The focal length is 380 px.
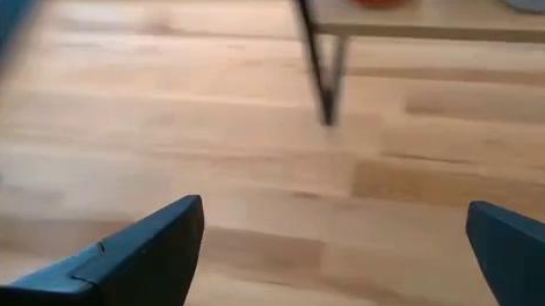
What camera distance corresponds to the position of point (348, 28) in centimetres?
24.5

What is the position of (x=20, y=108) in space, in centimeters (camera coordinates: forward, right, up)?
(48.4, -30.4, 5.4)

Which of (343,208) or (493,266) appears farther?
(343,208)

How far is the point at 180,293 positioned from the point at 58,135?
1.396 ft

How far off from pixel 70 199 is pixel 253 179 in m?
0.198

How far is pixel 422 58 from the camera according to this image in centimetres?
38.8

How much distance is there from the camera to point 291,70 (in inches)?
16.49

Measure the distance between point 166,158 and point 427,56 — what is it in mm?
297

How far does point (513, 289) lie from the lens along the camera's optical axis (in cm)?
8.3

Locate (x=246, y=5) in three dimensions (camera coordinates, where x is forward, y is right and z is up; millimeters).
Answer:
(473, -31, 184)

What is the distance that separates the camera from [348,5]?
24.7cm

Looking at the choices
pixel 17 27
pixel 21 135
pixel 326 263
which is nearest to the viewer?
pixel 326 263

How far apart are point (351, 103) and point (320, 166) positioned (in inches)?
2.97

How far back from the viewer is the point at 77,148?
44.0 cm

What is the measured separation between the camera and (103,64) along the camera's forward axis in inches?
19.06

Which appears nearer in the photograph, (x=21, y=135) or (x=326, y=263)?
(x=326, y=263)

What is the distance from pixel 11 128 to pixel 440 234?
0.491m

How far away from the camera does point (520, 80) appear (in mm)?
354

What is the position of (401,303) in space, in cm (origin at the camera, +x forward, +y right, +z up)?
(30.2, 10.7, -12.4)

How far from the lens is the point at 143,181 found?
40.4 centimetres

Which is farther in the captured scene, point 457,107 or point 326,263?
point 457,107

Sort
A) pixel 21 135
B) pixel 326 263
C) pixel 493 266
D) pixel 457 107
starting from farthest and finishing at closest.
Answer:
1. pixel 21 135
2. pixel 457 107
3. pixel 326 263
4. pixel 493 266

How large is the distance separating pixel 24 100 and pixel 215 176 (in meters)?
0.279
